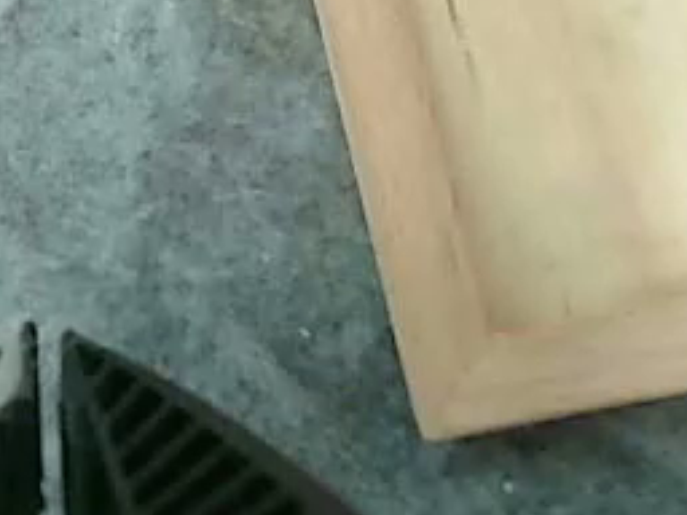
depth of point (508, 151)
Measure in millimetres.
Estimated at 143 mm.

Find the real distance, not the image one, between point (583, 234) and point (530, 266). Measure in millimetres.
Roughly 7 mm.

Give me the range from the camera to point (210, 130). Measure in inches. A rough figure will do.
The depth is 6 in.

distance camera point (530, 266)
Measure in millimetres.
It's 140 mm away.

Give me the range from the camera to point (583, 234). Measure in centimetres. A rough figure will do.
14 cm.

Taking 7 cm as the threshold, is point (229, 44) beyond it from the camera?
yes

